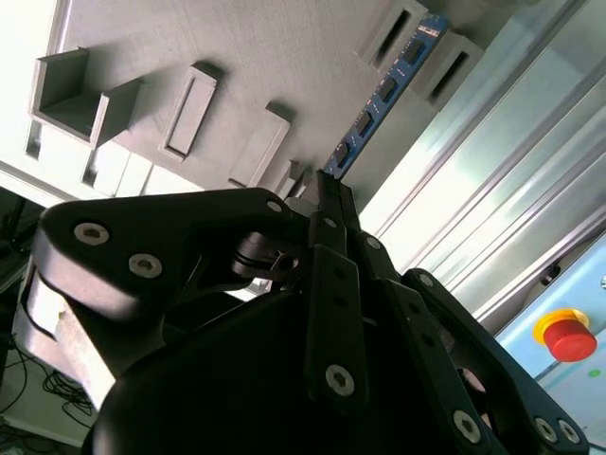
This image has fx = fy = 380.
In this photo, of the grey slotted holder plate located at <284, 57> and the spot at pixel <55, 182>, the one closer to the camera is the grey slotted holder plate located at <284, 57>.
The 3D distance between the grey slotted holder plate located at <284, 57> and the spot at pixel <88, 153> comes to 5.9 inches.
Measured from the camera, the spot at pixel <18, 113> is 9.5 inches away.
From the lens, the spot at pixel <148, 156> is about 9.7 inches away.
The spot at pixel <50, 409> and the spot at pixel <88, 153> differ in depth, and the closer of them is the spot at pixel <88, 153>.
Relative to the camera, the spot at pixel <91, 317> sits at a depth of 2.7 inches.
